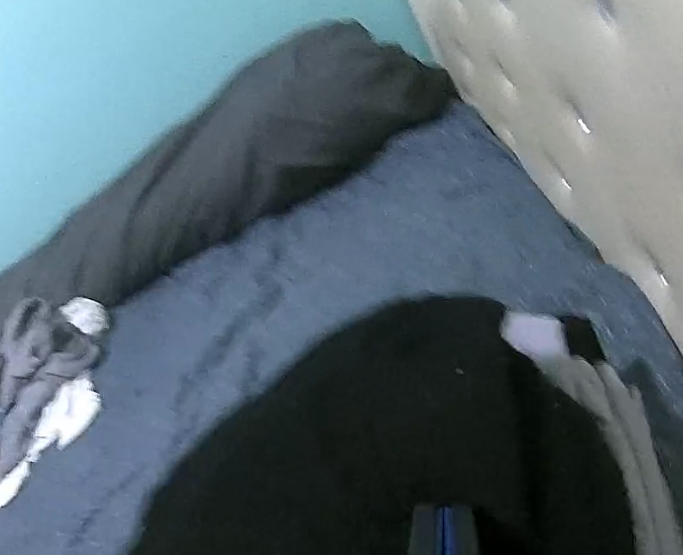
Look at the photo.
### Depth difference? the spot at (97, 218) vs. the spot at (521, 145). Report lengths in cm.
46.1cm

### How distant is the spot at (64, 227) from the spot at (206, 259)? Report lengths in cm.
51.2cm

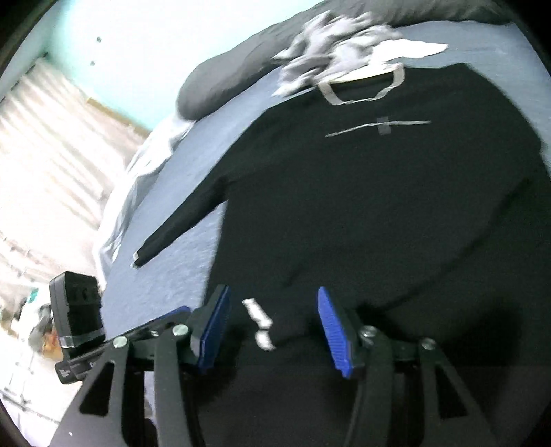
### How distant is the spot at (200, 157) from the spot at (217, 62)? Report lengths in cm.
63.5cm

